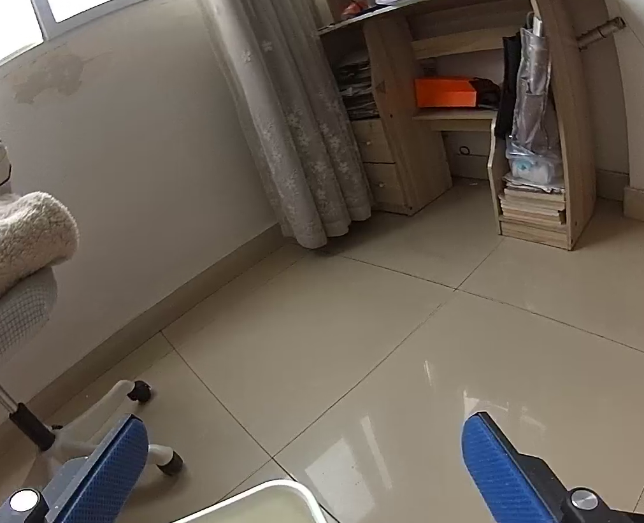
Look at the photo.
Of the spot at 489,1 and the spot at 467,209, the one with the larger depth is the spot at 467,209.
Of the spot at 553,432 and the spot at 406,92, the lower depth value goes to the spot at 553,432.
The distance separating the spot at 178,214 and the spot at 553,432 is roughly 1.22m.
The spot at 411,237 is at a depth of 1.25m.
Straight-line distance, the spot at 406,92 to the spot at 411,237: 0.51m.
